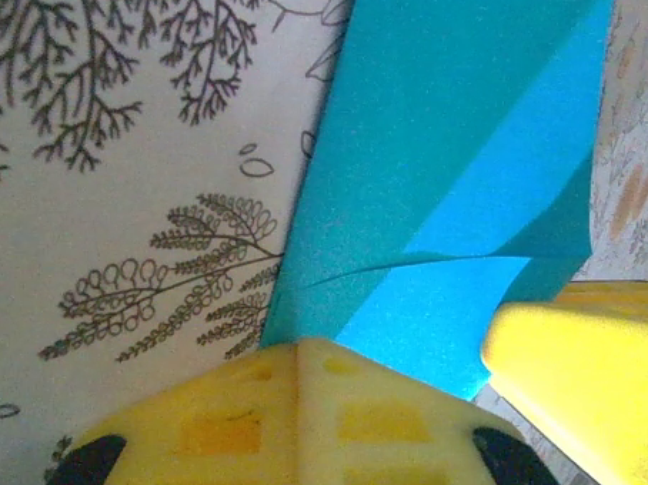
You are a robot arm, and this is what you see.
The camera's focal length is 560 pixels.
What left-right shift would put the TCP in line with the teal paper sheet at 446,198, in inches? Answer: Right 1.2 inches
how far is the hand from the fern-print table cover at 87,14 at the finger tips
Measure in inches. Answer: 2.7 inches
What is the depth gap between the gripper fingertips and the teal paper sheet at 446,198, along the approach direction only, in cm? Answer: 2.6 centimeters
